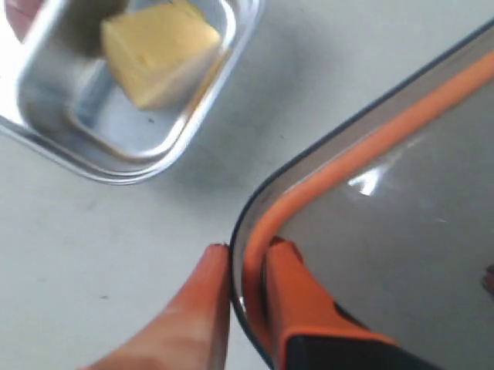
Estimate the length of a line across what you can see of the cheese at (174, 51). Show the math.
Real size ≈ 6.8 cm
Endpoints: (109, 69), (221, 39)
Size in pixels = √((221 − 109)² + (69 − 39)²) = 116 px
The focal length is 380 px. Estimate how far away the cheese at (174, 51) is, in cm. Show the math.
Depth = focal length × real size ÷ size in pixels = 380 × 6.8 ÷ 116 = 22.3 cm
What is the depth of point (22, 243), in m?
0.24
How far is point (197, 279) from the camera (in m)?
0.09
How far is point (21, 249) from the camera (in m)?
0.24
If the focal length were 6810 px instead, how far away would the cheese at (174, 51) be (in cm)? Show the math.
Depth = focal length × real size ÷ size in pixels = 6810 × 6.8 ÷ 116 = 399.2 cm
